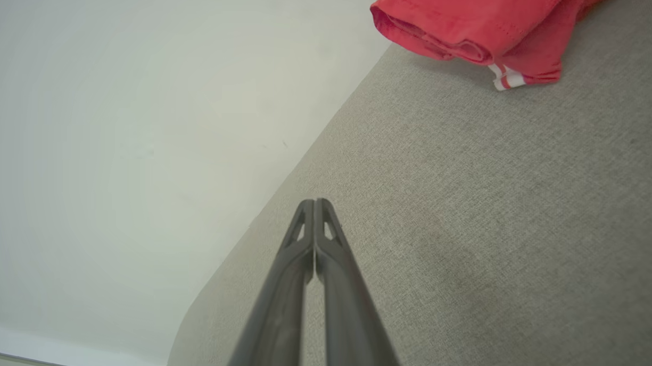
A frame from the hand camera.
Please tell me the depth of the point at (473, 309) as seen from the camera.
Answer:
143 mm
Assess if the point at (387, 296) is at a larger distance from the camera than the point at (538, 166). True or false?
Answer:
true
How far does the point at (473, 309) sit from the point at (511, 135)?
Answer:
118 mm
